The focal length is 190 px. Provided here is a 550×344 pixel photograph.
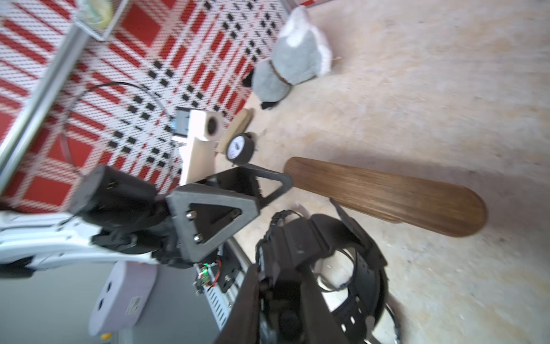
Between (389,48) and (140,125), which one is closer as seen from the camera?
(389,48)

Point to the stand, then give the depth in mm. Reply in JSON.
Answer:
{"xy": [387, 193], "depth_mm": 229}

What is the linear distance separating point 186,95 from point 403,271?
67.7 centimetres

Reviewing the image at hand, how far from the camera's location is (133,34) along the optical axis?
490 millimetres

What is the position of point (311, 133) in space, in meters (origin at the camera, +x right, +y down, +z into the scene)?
(0.081, -0.079, 0.453)

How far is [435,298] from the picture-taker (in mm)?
234

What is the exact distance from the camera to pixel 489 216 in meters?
0.230

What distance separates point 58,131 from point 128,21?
0.302 metres

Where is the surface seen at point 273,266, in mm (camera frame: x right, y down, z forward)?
(-1, 38, 81)

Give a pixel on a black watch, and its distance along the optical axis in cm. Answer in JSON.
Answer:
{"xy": [312, 247], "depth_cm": 8.7}

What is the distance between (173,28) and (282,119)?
38.6cm

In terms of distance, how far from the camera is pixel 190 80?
1.998ft

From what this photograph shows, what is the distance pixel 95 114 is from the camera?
1.619 ft

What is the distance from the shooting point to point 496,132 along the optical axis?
0.829 feet

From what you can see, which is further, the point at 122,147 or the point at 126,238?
the point at 122,147

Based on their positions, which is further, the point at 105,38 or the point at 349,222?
the point at 105,38

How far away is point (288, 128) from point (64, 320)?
94.2cm

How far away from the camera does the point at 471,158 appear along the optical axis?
259 millimetres

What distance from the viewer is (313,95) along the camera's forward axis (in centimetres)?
49.2
